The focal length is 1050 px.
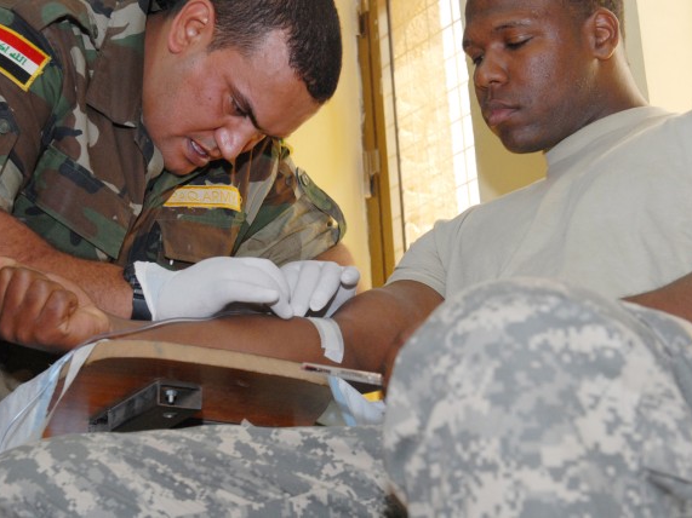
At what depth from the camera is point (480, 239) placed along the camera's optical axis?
5.29 ft

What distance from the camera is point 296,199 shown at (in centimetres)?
216

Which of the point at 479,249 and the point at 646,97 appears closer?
the point at 479,249

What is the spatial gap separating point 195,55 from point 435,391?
1463 mm

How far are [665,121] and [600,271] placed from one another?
293 millimetres

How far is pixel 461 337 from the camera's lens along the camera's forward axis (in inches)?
22.0

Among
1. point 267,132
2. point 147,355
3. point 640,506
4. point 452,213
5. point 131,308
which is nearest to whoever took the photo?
point 640,506

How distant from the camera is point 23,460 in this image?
2.73 ft

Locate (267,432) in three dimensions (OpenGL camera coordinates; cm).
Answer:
(-7, -16, -95)

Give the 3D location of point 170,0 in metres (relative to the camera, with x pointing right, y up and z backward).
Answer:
(-0.34, 0.50, -2.02)

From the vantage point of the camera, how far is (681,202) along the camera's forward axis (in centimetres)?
134

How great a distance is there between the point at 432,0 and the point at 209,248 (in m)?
1.64

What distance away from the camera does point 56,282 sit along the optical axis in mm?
1352

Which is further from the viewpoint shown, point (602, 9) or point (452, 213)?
point (452, 213)

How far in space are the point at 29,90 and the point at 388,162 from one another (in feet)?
5.99

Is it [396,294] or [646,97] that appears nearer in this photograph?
[396,294]

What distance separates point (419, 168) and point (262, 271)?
1891 millimetres

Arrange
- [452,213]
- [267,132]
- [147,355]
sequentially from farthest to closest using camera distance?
1. [452,213]
2. [267,132]
3. [147,355]

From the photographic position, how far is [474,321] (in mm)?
562

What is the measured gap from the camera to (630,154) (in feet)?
4.76

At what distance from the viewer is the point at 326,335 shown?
148 centimetres

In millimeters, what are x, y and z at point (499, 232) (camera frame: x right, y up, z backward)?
(230, 39, -1578)

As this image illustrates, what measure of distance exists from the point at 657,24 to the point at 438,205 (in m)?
1.16
